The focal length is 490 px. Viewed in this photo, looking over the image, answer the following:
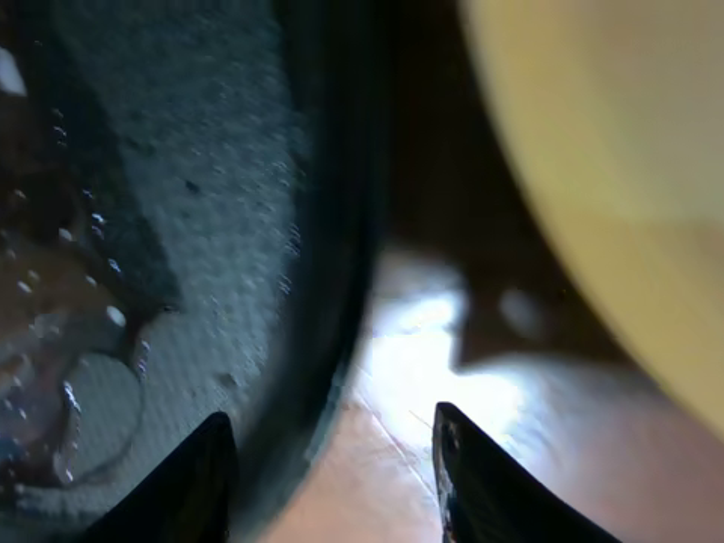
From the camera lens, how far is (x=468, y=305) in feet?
0.329

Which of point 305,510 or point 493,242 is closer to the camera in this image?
point 493,242

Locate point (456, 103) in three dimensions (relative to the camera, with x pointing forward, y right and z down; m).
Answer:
(0.086, 0.016, -0.029)

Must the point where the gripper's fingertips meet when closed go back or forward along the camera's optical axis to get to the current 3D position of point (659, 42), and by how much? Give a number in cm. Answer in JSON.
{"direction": "back", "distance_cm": 1.9}

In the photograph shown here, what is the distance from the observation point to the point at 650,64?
77mm

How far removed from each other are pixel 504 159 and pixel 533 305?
0.029m

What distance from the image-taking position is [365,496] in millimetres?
130

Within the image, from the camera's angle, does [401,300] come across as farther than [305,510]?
No

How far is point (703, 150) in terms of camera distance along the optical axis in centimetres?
7.9

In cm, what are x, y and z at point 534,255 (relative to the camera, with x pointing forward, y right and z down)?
(9.3, 3.2, -0.3)

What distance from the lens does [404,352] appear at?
0.357 ft

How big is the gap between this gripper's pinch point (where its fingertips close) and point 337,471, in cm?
3.9

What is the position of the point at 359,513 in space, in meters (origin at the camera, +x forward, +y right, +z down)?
(0.133, -0.001, 0.066)

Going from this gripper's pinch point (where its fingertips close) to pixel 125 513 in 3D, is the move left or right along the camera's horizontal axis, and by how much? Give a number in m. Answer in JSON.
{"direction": "left", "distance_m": 0.020}

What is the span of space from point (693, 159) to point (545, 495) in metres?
0.057

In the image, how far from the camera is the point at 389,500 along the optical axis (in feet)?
0.419

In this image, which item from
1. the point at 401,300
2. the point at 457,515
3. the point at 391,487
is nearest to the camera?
the point at 457,515

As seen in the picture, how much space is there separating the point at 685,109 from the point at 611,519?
0.086 metres

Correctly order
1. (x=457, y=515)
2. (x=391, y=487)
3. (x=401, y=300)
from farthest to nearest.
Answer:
(x=391, y=487) > (x=401, y=300) > (x=457, y=515)

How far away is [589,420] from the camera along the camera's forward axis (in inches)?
4.07

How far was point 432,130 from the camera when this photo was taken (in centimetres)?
8.8

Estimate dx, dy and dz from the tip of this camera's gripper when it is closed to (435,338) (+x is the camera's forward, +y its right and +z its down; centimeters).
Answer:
(1.1, 2.4, -2.0)

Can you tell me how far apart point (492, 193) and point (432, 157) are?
0.042 feet

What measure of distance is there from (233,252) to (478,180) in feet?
0.166

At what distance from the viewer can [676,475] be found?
104 mm
